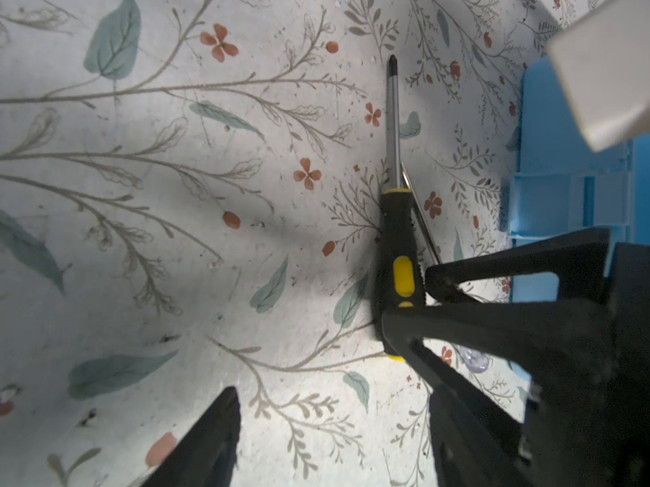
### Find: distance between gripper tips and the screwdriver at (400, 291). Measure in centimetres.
7.0 cm

